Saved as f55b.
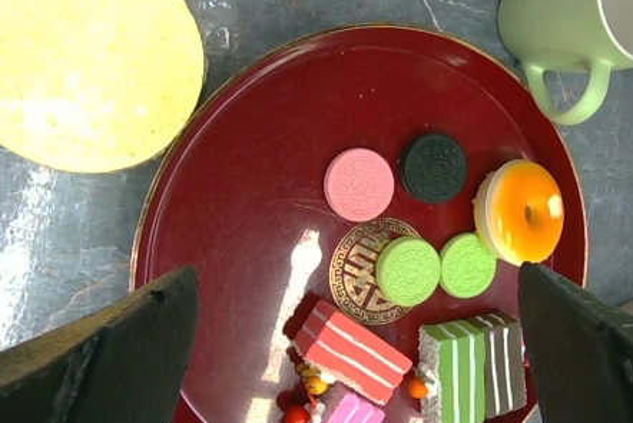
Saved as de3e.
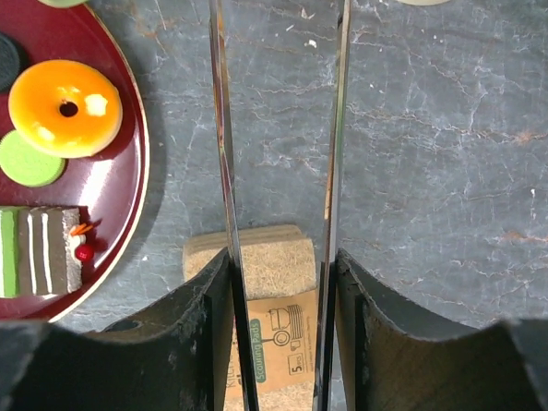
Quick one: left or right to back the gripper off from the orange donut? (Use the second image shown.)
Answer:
Right.
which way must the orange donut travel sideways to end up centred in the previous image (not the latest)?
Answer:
Left.
